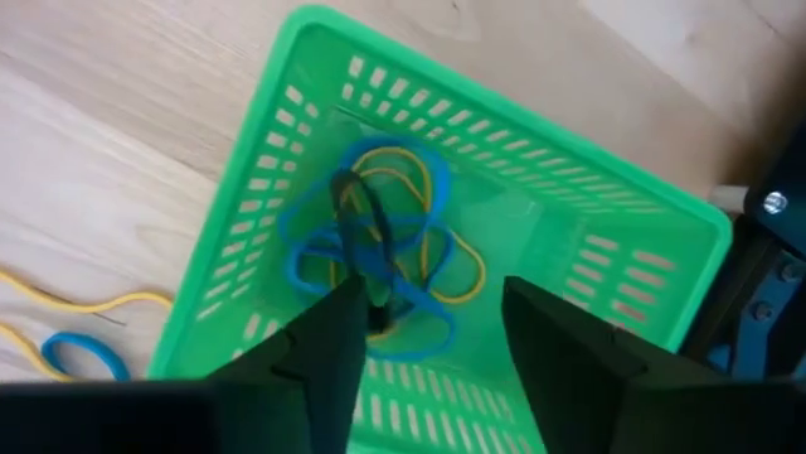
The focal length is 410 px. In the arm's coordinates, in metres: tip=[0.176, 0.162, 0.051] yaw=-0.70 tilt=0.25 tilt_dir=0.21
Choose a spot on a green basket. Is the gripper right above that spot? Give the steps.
Green basket: pixel (504, 227)
Spot straight below the gripper: (404, 247)
Error right in the picture ≈ 0.044 m
Error up in the picture ≈ 0.007 m
Picture right, in the arm's axes = (cos(yaw), sin(yaw)) = (cos(-0.70), sin(-0.70)) = (0.765, -0.644)
Picture up, in the arm's axes = (-sin(yaw), cos(yaw)) = (0.644, 0.765)
Move = error right × picture right + error up × picture up = 0.044 × (0.765, -0.644) + 0.007 × (0.644, 0.765) = (0.038, -0.023) m
Goal = tip + move = (0.176, 0.162) + (0.038, -0.023) = (0.214, 0.139) m
Length of the move = √(0.038² + (-0.023)²) = 0.044 m
Lined up (within 0.02 m)? 0.044 ≥ 0.02, so no
